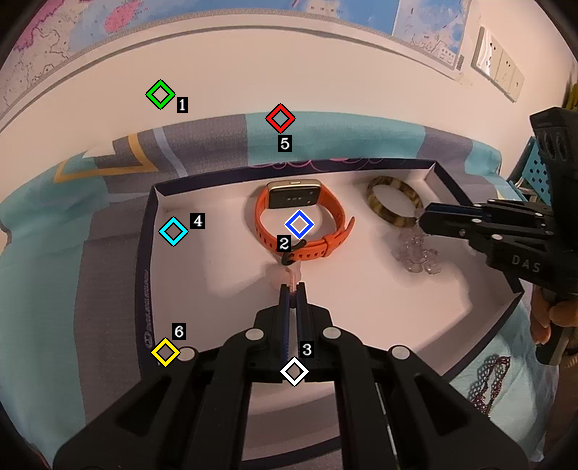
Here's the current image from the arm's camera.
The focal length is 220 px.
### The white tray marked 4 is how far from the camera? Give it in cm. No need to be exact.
15 centimeters

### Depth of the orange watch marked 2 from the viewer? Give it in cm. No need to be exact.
17 centimeters

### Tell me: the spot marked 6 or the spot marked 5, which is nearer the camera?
the spot marked 6

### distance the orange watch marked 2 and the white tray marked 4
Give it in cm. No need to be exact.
10 centimeters

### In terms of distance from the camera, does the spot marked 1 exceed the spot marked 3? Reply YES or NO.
YES

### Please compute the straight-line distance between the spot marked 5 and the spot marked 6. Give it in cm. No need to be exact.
22 centimeters

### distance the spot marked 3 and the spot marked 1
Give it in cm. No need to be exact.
25 centimeters

